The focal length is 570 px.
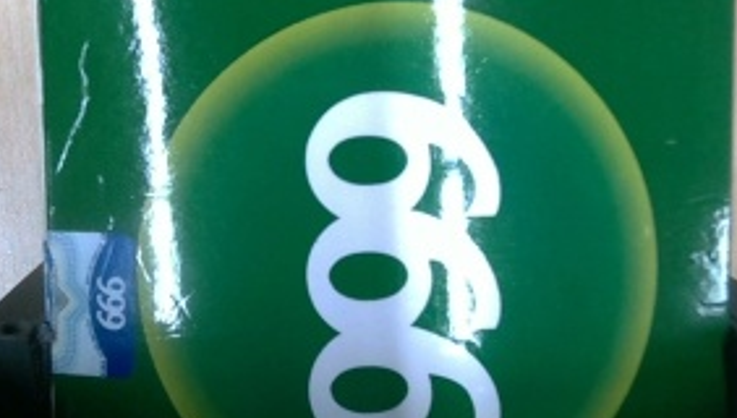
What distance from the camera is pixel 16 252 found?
13.4cm

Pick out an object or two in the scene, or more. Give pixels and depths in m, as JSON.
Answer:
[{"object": "yellow circle", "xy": [390, 105], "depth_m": 0.054}]

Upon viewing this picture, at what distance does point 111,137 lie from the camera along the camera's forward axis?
0.173 feet

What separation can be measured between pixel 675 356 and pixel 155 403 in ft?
0.172

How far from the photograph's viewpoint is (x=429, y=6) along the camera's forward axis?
0.054m

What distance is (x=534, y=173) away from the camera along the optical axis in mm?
56

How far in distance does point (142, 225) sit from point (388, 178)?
2.4 cm

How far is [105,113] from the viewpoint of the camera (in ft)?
0.172

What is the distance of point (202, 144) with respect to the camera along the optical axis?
53 mm

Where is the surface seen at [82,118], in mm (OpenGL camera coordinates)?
(-28, 9, -52)

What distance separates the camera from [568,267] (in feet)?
0.186

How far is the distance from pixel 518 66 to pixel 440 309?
24mm

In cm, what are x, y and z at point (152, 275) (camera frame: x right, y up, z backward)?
(-2.1, -0.6, -5.4)

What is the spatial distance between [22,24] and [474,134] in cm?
13.0

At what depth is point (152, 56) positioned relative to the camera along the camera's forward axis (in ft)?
0.172
